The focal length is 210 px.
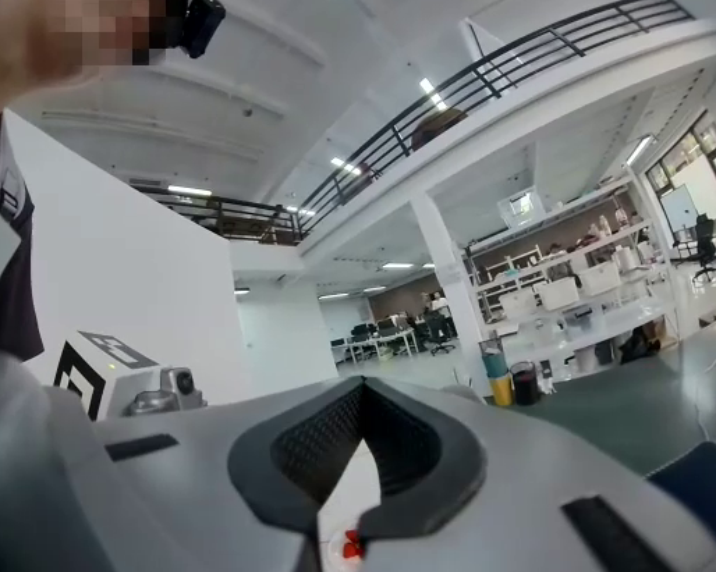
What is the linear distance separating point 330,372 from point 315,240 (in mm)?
3112

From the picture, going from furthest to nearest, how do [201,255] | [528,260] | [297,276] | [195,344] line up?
[528,260], [297,276], [201,255], [195,344]

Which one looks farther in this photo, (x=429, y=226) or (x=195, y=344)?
(x=429, y=226)

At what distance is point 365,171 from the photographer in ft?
9.765

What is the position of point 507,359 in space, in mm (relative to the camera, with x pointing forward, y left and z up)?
(1750, -1471, -749)

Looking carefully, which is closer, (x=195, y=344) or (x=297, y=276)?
(x=195, y=344)

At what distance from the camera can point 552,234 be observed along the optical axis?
433.3 cm

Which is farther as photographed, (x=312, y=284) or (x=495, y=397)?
(x=312, y=284)

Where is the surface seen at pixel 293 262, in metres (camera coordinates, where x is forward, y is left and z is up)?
(3.588, 1.133, 0.409)

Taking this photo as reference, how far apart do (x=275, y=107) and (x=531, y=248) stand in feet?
23.690

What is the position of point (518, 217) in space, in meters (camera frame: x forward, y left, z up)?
(1.635, -1.532, 0.645)

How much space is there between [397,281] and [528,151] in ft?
16.263

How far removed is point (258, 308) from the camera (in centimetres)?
409.6

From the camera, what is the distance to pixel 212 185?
4.880m

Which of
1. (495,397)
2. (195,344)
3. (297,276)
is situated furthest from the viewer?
(297,276)

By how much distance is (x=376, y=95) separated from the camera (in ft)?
11.416

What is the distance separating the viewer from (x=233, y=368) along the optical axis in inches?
47.14

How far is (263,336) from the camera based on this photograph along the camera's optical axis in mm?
3998

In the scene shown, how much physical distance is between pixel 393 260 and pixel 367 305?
2.662m

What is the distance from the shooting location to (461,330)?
197.0cm

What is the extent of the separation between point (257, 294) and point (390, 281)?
3.842 m

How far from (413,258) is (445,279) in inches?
130.96

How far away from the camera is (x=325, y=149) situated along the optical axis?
4649 mm
